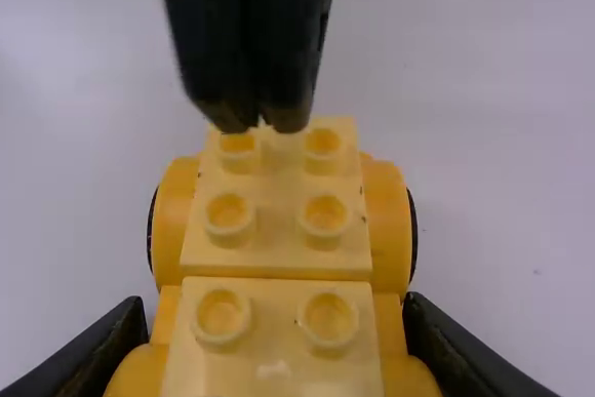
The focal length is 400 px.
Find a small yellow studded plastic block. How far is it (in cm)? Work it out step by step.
Position in the image: (261, 345)
Edge pixels: (170, 344), (377, 344)
Size in the image = 377 - 170 = 207 px
Physical size: about 3.0 cm
Depth = focal length * physical size / size in the image = 400 * 3.0 / 207 = 5.8 cm
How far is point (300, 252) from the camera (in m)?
0.064
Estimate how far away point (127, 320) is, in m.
0.079
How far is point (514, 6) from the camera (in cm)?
18.9
